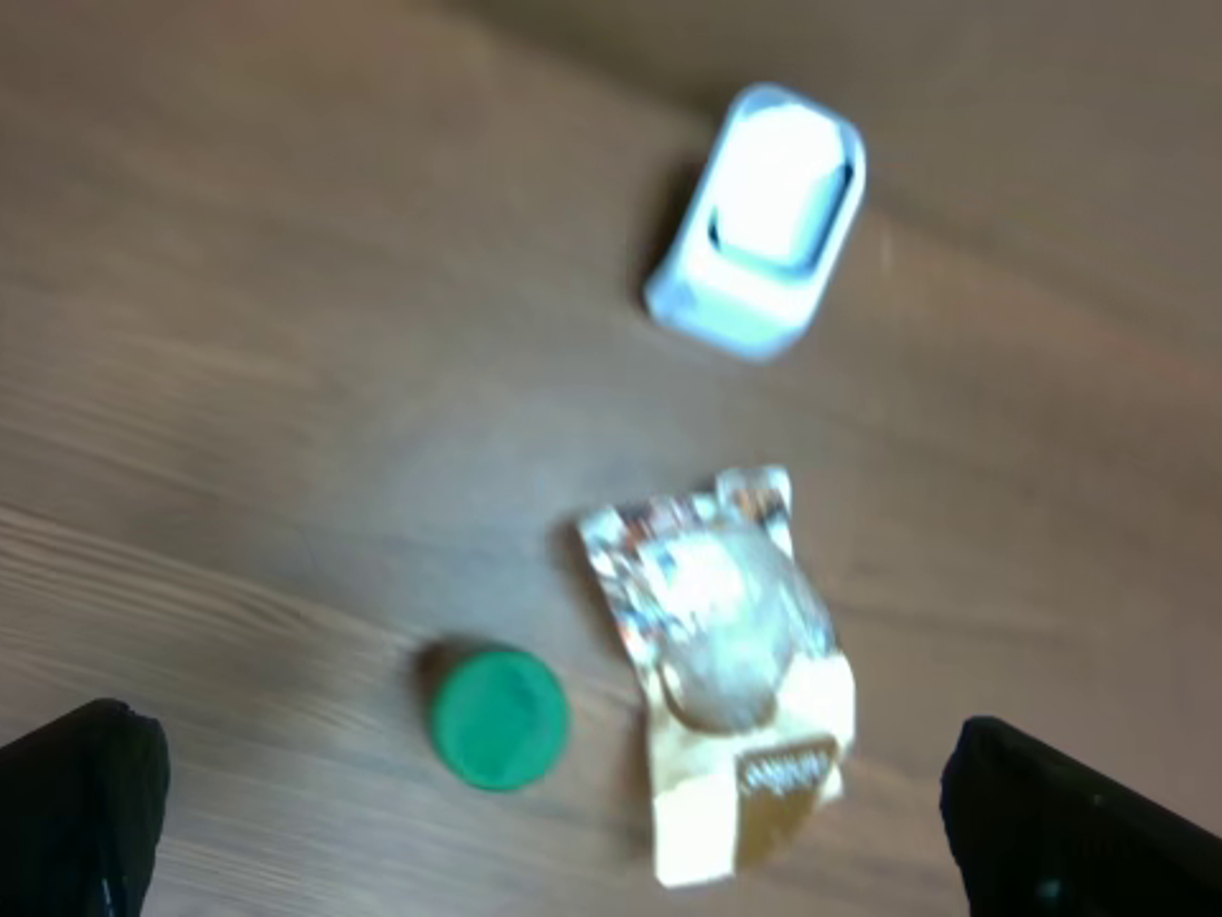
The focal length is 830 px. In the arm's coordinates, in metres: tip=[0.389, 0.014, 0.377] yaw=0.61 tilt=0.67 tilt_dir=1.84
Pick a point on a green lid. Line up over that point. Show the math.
Green lid: pixel (502, 701)
Spot straight below the gripper: (363, 633)
Offset right in the image ~ 0.062 m
Offset up in the image ~ -0.029 m
Image right, in the arm's axes = (cos(yaw), sin(yaw)) = (cos(0.61), sin(0.61)) = (0.820, 0.573)
Image up, in the arm's axes = (-sin(yaw), cos(yaw)) = (-0.573, 0.820)
Move = offset right * image right + offset up * image up = 0.062 * (0.820, 0.573) + (-0.029) * (-0.573, 0.820) = (0.067, 0.012) m
New position = tip + move = (0.389, 0.014) + (0.067, 0.012) = (0.456, 0.026) m
Length of the move = sqrt(0.067**2 + 0.012**2) = 0.068 m
Lined up to begin with (within 0.02 m)? 0.068 >= 0.02, so no
